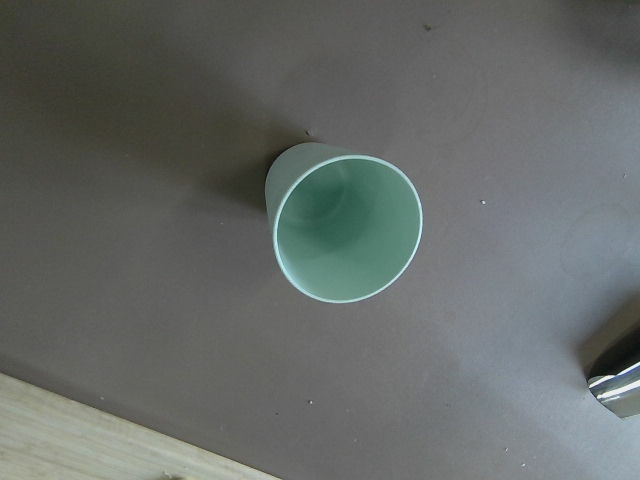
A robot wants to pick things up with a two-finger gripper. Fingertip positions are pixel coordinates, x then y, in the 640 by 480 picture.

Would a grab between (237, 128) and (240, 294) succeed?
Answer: No

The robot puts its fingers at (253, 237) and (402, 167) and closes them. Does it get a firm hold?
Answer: Yes

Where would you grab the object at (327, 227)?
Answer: [[269, 266], [397, 157]]

